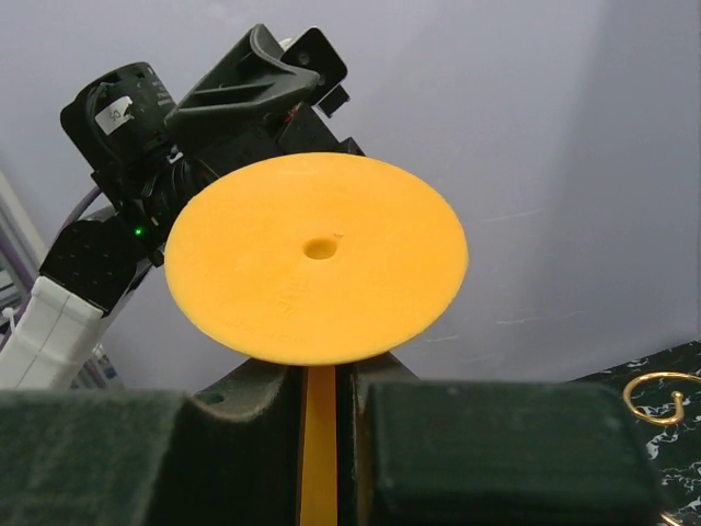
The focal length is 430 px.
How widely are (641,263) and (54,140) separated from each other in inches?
36.99

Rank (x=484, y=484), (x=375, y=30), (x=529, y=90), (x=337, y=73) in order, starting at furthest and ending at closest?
(x=529, y=90) > (x=375, y=30) > (x=337, y=73) > (x=484, y=484)

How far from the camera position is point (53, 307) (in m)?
0.315

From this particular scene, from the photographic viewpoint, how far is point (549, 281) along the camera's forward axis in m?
0.732

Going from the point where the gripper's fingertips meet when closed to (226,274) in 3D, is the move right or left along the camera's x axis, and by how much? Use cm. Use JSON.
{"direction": "left", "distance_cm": 2.1}

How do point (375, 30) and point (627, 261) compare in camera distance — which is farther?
point (627, 261)

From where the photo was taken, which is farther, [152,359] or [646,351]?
[646,351]

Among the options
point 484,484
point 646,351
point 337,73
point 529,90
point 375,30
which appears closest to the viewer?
point 484,484

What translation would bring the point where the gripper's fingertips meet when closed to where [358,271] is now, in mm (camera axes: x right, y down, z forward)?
(10, -16, -46)

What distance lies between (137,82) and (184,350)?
20.64 inches

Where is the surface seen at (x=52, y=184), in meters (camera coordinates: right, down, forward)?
(-0.425, -0.117, 0.605)

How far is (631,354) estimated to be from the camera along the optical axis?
2.561ft

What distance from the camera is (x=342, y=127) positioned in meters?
0.618

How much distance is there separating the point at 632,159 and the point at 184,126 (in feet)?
2.340

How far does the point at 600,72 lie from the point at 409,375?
2.349 ft

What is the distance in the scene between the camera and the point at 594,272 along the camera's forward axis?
0.736 m

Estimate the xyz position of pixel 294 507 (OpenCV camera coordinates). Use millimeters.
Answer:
(-12, 49, 88)

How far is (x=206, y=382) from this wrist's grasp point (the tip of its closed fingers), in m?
0.659

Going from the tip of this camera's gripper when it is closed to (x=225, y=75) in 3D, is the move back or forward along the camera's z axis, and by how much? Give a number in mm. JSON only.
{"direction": "forward", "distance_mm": 82}

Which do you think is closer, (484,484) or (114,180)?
(484,484)

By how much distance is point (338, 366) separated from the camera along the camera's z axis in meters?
0.099

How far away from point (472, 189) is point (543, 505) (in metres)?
0.675

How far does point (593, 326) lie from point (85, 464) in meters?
0.875

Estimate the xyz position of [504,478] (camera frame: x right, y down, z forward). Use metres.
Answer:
(0.011, 0.015, 0.030)

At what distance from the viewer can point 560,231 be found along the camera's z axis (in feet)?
2.311

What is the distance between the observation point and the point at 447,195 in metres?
0.666

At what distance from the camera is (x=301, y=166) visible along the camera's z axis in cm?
12.6
